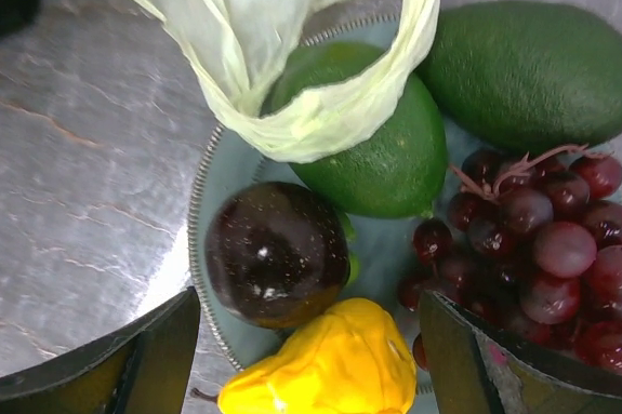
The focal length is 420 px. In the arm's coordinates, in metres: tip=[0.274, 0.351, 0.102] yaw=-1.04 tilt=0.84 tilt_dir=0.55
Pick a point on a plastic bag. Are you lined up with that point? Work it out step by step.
Plastic bag: pixel (237, 29)
Going straight down, the gripper lands at: (310, 292)
Offset right in the picture ~ -0.034 m
Offset up in the picture ~ 0.118 m
Picture right, in the arm's axes = (cos(yaw), sin(yaw)) = (cos(-1.04), sin(-1.04)) = (0.506, -0.862)
Picture up, in the arm's axes = (-sin(yaw), cos(yaw)) = (0.862, 0.506)
Move = offset right * picture right + offset up * picture up = -0.034 * (0.506, -0.862) + 0.118 * (0.862, 0.506) = (0.085, 0.089) m
Target = tip + move = (0.274, 0.351) + (0.085, 0.089) = (0.359, 0.440) m
Distance to move = sqrt(0.085**2 + 0.089**2) = 0.123 m
Lined up (within 0.02 m)? 0.123 >= 0.02, so no
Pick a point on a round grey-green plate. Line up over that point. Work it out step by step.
Round grey-green plate: pixel (230, 165)
Going straight down, the gripper lands at: (310, 292)
Offset right in the picture ~ -0.041 m
Offset up in the picture ~ 0.058 m
Picture right, in the arm's axes = (cos(yaw), sin(yaw)) = (cos(-1.04), sin(-1.04)) = (0.506, -0.862)
Picture up, in the arm's axes = (-sin(yaw), cos(yaw)) = (0.862, 0.506)
Move = offset right * picture right + offset up * picture up = -0.041 * (0.506, -0.862) + 0.058 * (0.862, 0.506) = (0.029, 0.065) m
Target = tip + move = (0.274, 0.351) + (0.029, 0.065) = (0.303, 0.416) m
Distance to move = sqrt(0.029**2 + 0.065**2) = 0.071 m
Already lined up (within 0.02 m)? 0.071 >= 0.02, so no
